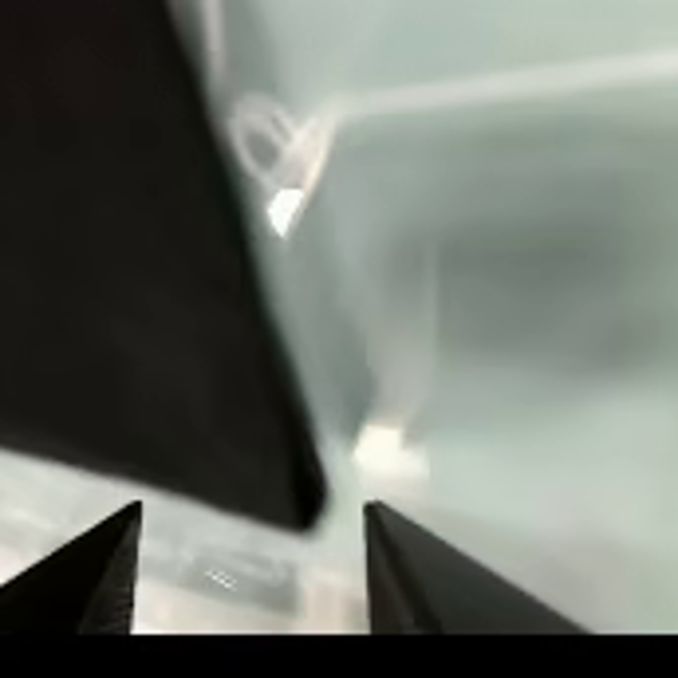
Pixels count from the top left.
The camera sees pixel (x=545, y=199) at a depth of 136 millimeters.
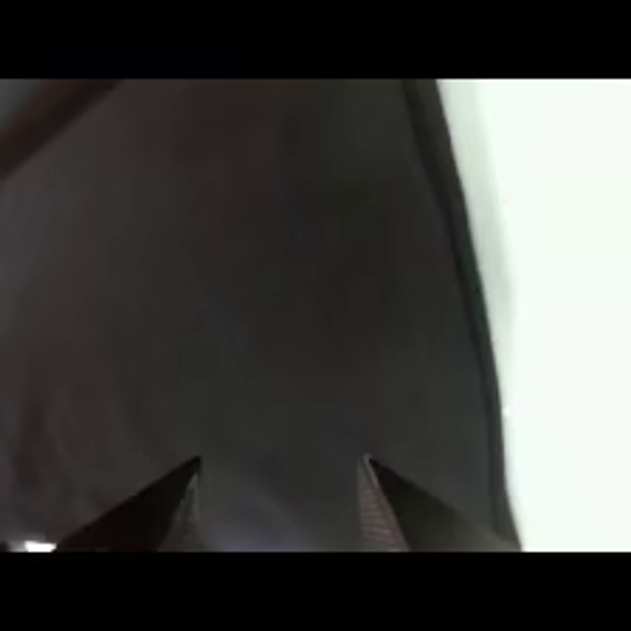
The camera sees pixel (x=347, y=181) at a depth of 220 millimeters.
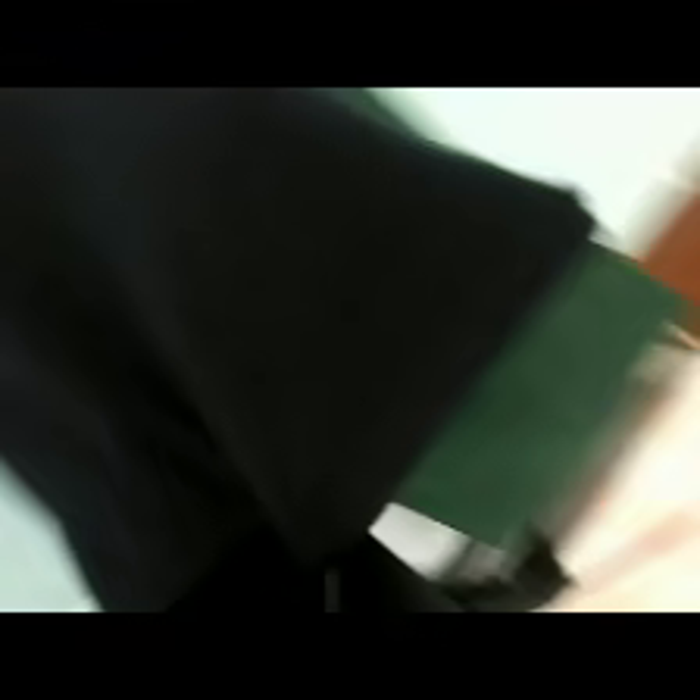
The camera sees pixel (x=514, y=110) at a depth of 416 millimeters.
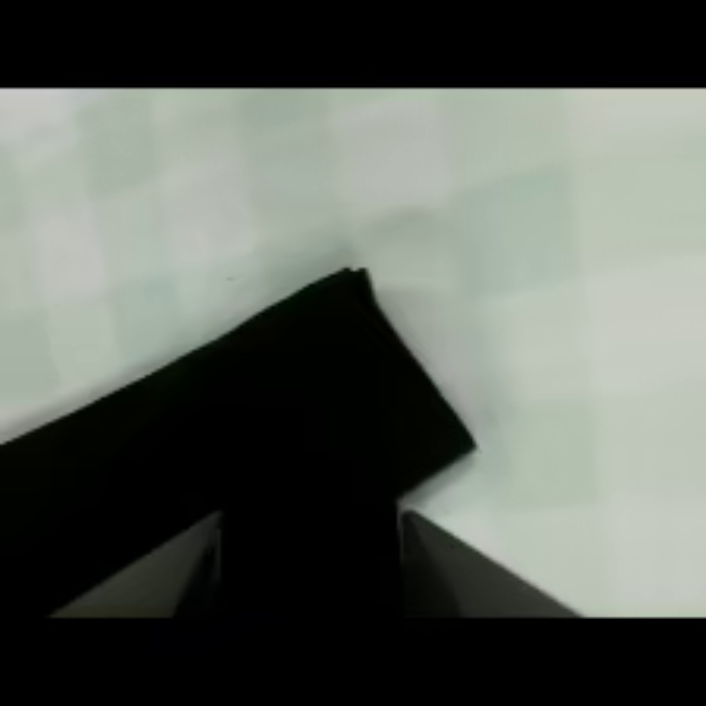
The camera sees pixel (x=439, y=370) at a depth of 278 millimeters.
